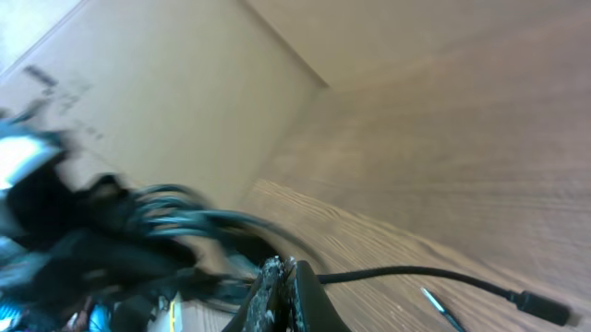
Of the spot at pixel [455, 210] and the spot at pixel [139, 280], the spot at pixel [139, 280] is higher.
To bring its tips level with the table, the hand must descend 9.6 inches.
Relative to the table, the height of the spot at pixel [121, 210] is 11.4 inches.
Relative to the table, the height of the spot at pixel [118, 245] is 11.0 inches.
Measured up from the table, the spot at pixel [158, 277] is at 9.7 inches.
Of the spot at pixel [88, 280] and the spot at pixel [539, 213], the spot at pixel [88, 280] is higher.
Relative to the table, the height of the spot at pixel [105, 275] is 10.7 inches.
